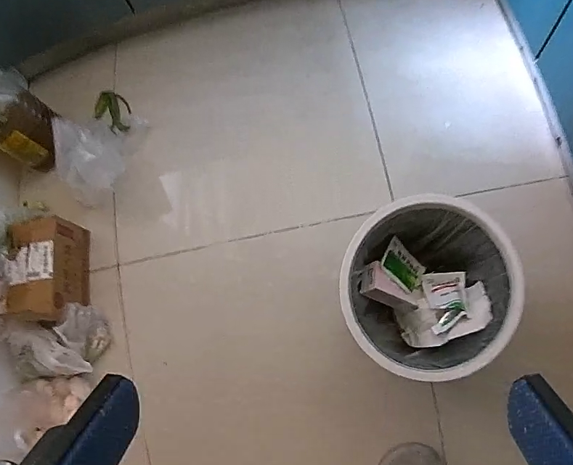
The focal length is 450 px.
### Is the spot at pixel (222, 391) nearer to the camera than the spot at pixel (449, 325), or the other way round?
The spot at pixel (449, 325)

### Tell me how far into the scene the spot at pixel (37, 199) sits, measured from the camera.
90.6 cm

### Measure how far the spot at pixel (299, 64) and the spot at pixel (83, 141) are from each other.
46.0 cm

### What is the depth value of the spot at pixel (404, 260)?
61.8 cm

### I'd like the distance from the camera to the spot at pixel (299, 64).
87.6 cm

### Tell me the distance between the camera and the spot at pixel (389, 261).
60.2 cm

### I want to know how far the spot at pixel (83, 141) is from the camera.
73.9 cm

